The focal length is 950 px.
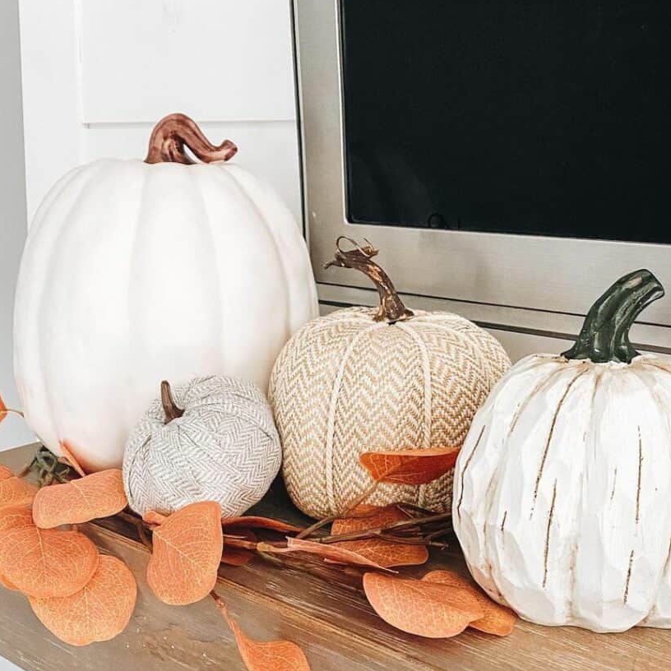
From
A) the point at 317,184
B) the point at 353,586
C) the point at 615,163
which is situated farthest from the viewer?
the point at 317,184

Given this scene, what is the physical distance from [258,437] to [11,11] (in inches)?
36.3

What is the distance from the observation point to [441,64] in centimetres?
65

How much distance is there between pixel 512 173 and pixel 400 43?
131 mm

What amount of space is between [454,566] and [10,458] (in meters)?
0.36

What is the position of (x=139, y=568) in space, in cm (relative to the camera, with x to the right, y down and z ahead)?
(-11, 13, 53)

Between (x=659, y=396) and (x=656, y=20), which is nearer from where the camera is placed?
(x=659, y=396)

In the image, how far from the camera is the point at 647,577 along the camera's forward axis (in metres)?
0.40

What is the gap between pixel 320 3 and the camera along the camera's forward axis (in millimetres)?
719

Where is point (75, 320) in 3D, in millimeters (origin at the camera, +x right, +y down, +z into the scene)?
(-160, -9, 584)

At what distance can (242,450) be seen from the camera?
19.8 inches

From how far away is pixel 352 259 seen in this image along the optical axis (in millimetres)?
556

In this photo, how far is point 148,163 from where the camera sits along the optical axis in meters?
0.63

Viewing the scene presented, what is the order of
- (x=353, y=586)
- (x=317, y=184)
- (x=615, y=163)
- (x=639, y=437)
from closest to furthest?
1. (x=639, y=437)
2. (x=353, y=586)
3. (x=615, y=163)
4. (x=317, y=184)

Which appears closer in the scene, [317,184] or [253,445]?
[253,445]

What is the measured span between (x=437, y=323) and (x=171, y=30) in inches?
18.3

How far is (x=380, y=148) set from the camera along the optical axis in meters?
0.71

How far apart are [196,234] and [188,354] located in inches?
2.9

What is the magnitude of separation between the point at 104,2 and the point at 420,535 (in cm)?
66

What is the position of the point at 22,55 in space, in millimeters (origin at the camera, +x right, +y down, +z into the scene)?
(-327, -293, 1003)

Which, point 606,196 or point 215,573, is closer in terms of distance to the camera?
point 215,573

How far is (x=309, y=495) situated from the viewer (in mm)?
545

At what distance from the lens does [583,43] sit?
0.57m
